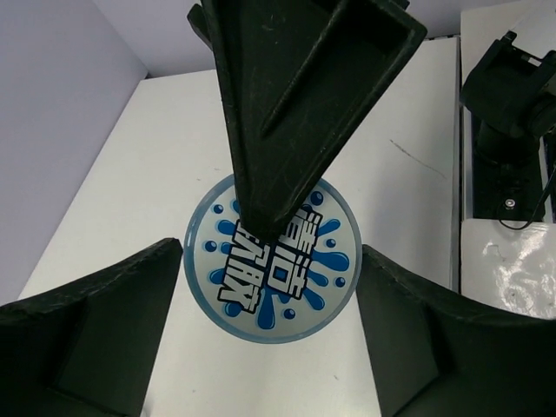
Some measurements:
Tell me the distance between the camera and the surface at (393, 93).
0.543 m

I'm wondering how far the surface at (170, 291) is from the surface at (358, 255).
0.079 m

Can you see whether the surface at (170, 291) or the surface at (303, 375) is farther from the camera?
the surface at (303, 375)

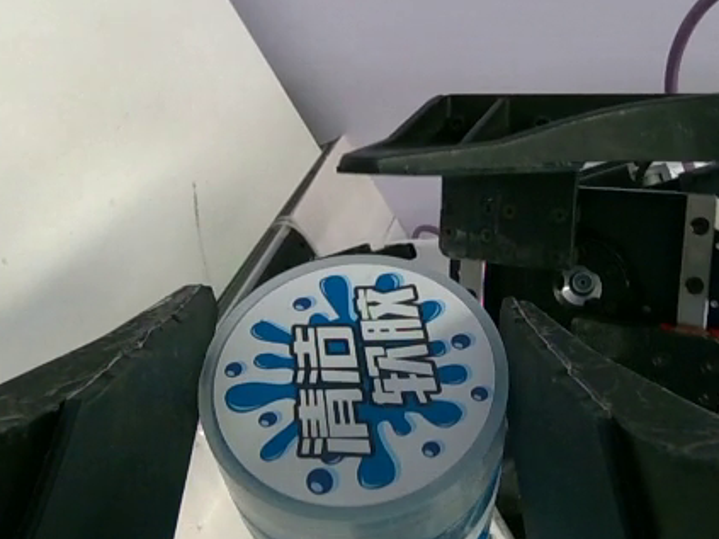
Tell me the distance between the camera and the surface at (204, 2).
0.662 m

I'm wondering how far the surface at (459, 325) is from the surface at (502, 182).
0.106 m

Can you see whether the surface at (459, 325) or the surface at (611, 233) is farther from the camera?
the surface at (611, 233)

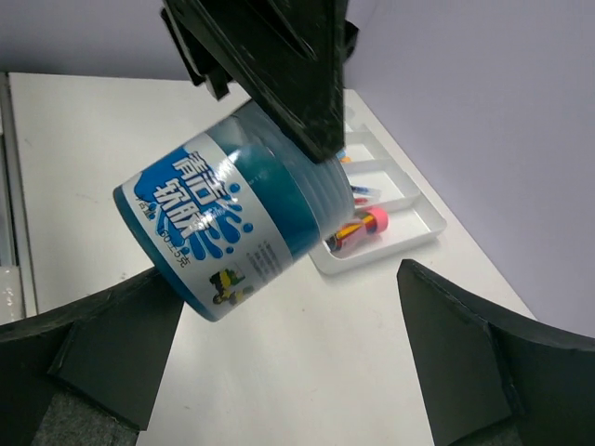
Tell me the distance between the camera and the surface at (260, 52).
0.123 m

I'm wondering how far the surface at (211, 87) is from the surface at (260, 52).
0.075 m

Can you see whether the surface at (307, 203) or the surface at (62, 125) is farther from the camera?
the surface at (62, 125)

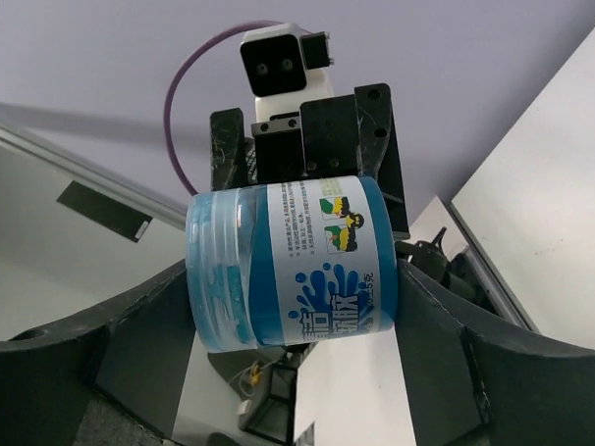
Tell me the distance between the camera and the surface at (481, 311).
0.091 m

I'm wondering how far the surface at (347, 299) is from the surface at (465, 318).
0.049 m

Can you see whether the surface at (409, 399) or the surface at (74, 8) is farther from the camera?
the surface at (74, 8)

